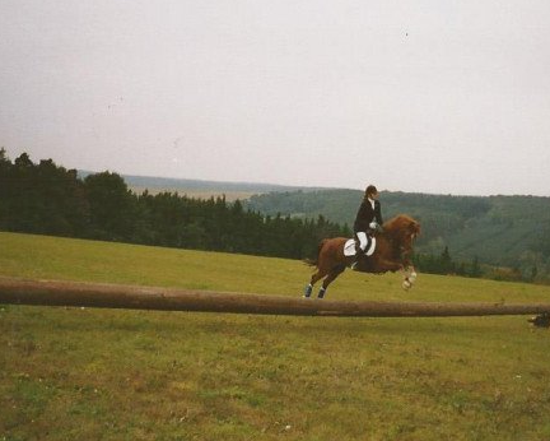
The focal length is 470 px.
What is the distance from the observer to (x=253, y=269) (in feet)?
81.5

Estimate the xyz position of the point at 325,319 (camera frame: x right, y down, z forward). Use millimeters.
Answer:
(1371, 2666, 12520)

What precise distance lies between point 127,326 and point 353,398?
4.85m

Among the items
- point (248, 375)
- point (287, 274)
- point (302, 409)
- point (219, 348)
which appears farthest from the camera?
point (287, 274)

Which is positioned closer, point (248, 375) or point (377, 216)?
point (248, 375)

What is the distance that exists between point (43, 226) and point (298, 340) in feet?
185

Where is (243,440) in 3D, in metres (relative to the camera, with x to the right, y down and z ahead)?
(-0.32, 2.33, 5.00)

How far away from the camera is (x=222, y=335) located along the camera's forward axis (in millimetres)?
9410

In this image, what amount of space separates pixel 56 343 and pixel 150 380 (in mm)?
2171

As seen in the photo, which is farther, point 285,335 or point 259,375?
point 285,335

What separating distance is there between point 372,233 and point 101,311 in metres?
6.39

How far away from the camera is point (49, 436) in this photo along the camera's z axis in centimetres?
471

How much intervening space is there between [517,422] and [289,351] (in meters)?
3.96

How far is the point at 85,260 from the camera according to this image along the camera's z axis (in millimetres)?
19646

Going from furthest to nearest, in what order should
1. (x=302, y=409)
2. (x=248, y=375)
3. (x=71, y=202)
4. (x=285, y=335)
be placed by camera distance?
1. (x=71, y=202)
2. (x=285, y=335)
3. (x=248, y=375)
4. (x=302, y=409)

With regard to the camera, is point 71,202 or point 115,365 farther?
point 71,202

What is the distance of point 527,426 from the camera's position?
6.11m

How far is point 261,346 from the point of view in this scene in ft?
29.2

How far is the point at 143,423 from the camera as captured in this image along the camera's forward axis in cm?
518

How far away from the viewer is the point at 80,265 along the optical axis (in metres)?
17.3

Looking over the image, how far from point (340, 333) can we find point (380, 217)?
291cm

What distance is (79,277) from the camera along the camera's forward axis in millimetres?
14014

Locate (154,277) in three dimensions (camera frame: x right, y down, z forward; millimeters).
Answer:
(-4098, 1961, 16485)
